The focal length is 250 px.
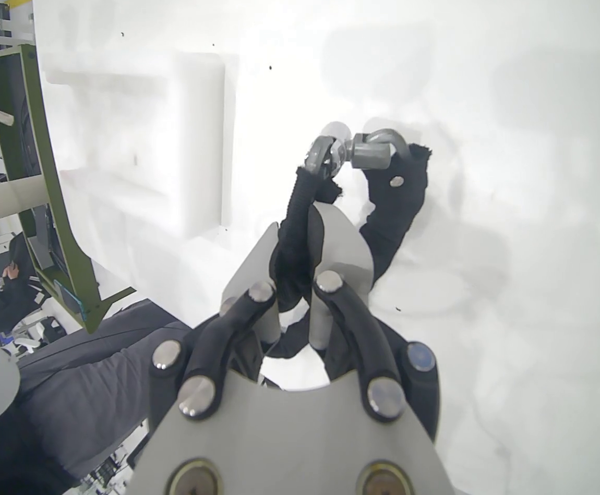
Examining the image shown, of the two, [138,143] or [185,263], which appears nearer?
[138,143]

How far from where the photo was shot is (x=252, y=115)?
0.672 ft

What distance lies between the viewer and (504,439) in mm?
214

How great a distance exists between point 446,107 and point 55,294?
110.1cm

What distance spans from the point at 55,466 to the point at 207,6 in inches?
40.11

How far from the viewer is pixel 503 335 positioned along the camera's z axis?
18.2 centimetres

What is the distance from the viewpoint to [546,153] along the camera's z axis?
0.132 metres

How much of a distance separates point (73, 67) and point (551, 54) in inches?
15.44

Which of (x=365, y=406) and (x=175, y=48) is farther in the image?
(x=175, y=48)

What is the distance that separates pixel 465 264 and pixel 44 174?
2.436 ft

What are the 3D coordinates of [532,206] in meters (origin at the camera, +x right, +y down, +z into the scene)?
(0.140, -0.024, 0.145)

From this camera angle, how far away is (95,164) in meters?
0.324

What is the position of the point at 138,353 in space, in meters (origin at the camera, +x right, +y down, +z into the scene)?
(-0.545, 0.359, 0.836)

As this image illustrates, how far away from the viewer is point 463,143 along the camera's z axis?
149 mm

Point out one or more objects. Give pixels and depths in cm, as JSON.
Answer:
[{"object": "foam block", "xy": [192, 140], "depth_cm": 19.9}]

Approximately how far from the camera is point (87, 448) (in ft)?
2.110

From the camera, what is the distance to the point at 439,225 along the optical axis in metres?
0.174

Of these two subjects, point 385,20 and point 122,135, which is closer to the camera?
point 385,20
